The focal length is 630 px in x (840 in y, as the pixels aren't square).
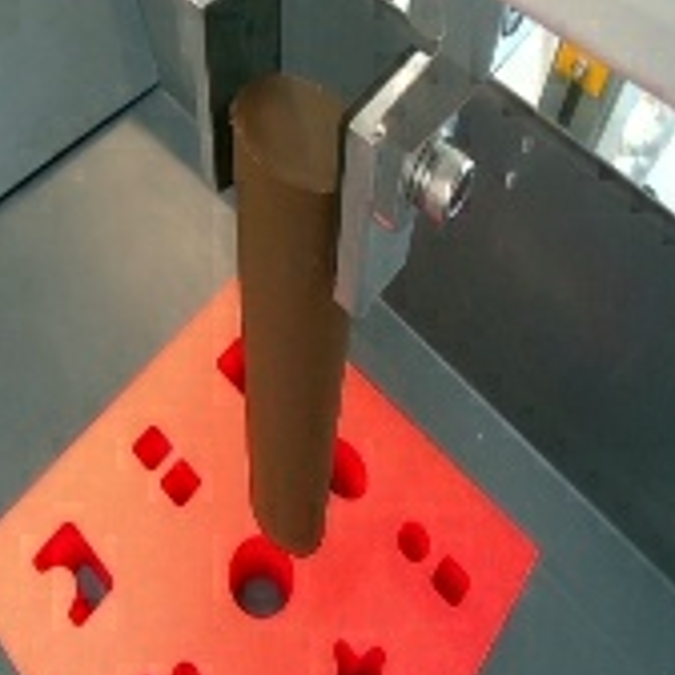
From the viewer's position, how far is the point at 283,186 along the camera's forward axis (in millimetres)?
134

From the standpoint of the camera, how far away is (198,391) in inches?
15.10

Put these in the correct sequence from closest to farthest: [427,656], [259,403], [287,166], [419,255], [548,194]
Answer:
1. [287,166]
2. [259,403]
3. [427,656]
4. [548,194]
5. [419,255]

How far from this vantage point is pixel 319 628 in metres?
0.331

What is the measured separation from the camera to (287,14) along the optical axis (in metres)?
0.481

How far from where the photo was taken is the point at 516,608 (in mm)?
406

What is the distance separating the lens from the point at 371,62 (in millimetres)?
442

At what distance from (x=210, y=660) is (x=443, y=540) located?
0.457ft

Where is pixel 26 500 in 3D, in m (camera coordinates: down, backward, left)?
(0.069, -0.337, 0.176)

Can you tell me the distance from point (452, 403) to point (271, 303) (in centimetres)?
32.9

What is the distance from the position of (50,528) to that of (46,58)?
33.1 centimetres

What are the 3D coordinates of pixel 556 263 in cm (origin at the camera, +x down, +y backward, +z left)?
(-3.4, -40.1, -13.3)

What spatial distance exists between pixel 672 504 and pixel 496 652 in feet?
0.429

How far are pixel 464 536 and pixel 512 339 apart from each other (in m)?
0.121

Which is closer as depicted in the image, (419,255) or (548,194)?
(548,194)

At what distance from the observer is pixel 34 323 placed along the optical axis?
446 mm

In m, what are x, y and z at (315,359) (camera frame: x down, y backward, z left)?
(0.004, -0.170, 0.006)

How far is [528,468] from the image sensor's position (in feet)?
1.484

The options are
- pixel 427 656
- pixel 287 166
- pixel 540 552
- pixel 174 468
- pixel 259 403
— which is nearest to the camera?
pixel 287 166

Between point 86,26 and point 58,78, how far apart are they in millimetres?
46

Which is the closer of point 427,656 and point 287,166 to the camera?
point 287,166

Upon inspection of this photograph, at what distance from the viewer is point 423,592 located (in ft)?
1.146

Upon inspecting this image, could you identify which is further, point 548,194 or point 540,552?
point 540,552
